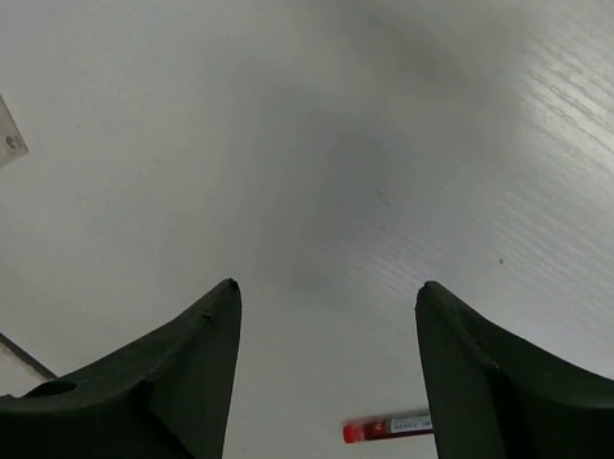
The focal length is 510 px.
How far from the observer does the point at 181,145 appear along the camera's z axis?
265 millimetres

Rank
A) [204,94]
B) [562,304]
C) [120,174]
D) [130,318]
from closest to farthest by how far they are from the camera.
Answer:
[562,304] → [204,94] → [120,174] → [130,318]

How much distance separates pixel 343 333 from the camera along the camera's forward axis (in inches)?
10.52

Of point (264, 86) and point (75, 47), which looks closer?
point (264, 86)

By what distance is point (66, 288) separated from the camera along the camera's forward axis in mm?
322

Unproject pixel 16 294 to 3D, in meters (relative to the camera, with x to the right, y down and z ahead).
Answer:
(-0.187, 0.042, 0.339)

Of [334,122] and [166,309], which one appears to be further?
[166,309]

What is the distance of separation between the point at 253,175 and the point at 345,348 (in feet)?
0.334

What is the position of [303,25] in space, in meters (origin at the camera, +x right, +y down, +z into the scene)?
(-0.002, -0.091, 0.226)

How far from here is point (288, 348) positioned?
0.924 ft

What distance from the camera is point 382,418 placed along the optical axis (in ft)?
0.904

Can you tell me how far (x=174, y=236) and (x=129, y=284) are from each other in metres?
0.047

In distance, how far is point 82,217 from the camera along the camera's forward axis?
30.1 cm

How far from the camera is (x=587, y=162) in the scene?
0.204 meters

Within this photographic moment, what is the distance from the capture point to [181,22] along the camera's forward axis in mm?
245

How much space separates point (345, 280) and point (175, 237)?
0.097 m

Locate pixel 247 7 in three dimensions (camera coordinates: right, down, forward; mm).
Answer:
(-27, -102, 232)

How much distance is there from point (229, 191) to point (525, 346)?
0.634 ft

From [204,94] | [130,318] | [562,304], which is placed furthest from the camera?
[130,318]

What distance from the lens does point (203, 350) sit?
10.5 centimetres

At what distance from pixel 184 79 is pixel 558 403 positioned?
0.234 m

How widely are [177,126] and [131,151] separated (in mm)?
32

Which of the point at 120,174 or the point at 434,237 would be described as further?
the point at 120,174
